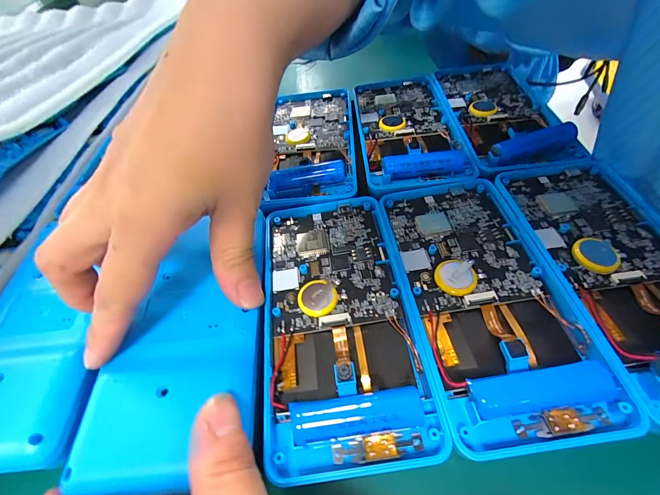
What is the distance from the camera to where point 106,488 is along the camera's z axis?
114 mm

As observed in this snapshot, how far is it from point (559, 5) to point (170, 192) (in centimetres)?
23.8

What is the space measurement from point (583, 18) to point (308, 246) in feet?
0.70

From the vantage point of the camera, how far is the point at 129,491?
11.3cm

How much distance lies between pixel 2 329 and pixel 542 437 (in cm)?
25.2

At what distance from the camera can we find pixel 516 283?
156mm

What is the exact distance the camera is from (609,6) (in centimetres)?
18.1

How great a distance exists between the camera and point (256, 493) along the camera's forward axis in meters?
0.10

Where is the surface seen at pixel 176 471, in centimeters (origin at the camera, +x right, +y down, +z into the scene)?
(-5.6, 8.2, 11.6)

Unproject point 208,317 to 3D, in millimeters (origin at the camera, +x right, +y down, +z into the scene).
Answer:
(-59, 34, 152)

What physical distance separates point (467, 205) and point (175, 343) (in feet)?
0.57

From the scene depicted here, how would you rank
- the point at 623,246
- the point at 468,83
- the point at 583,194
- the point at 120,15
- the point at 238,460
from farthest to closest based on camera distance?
the point at 120,15 → the point at 468,83 → the point at 583,194 → the point at 623,246 → the point at 238,460

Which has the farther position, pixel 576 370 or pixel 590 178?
pixel 590 178

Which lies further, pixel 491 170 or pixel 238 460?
pixel 491 170

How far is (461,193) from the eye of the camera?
19.3 centimetres

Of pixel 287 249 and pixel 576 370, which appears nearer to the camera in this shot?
pixel 576 370

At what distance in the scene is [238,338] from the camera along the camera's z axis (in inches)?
5.74

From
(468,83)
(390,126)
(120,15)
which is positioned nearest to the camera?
(390,126)

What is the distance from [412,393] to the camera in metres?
0.12

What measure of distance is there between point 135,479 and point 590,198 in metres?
0.26

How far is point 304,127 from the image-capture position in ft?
0.85

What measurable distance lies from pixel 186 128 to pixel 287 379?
0.11m

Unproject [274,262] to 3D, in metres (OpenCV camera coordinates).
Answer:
(-0.032, 0.008, 0.180)
